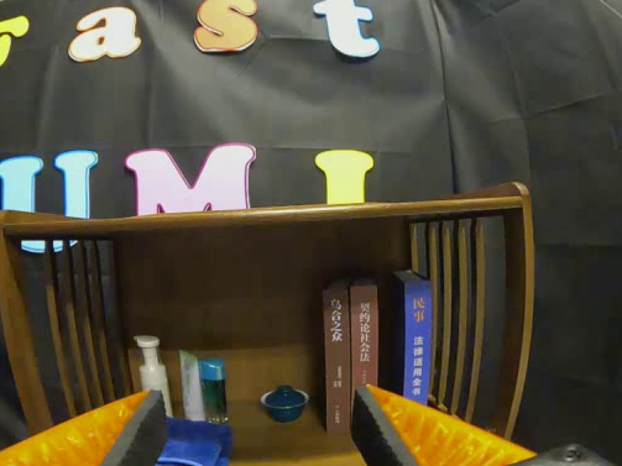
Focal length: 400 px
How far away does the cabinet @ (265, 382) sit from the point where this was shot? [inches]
It's 27.1 in away.
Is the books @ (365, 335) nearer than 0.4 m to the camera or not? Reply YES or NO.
NO
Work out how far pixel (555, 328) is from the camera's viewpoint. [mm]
That's 861 mm.
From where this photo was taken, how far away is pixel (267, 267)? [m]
About 0.694 m.
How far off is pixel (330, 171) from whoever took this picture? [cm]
104.9 cm.
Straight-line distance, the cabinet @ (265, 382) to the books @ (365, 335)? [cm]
My estimate is 25.4 cm.
